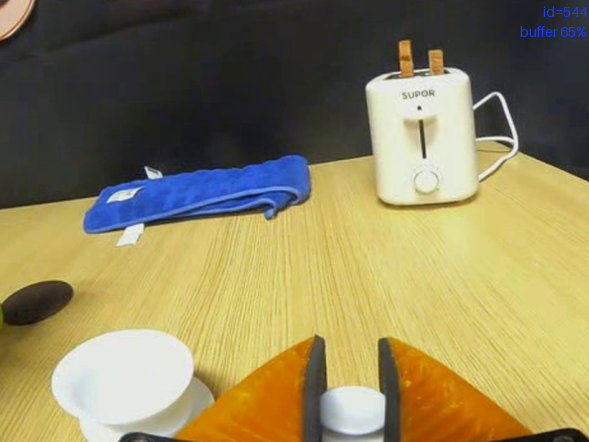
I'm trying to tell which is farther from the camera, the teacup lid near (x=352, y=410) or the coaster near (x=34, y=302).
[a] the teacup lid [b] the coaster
[b] the coaster
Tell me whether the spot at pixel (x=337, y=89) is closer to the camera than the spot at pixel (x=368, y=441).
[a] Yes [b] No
[b] No
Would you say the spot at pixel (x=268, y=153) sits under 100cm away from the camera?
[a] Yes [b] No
[a] Yes
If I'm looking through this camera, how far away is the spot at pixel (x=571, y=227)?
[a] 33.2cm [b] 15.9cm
[a] 33.2cm
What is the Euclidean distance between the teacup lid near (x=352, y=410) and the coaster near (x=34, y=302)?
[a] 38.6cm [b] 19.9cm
[a] 38.6cm
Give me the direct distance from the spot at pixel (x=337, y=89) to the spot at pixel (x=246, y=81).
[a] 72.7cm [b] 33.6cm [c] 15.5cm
[c] 15.5cm
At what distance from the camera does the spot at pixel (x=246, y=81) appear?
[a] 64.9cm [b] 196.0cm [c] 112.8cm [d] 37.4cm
[a] 64.9cm
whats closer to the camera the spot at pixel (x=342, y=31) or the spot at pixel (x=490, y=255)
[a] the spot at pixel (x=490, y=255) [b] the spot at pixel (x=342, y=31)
[a] the spot at pixel (x=490, y=255)
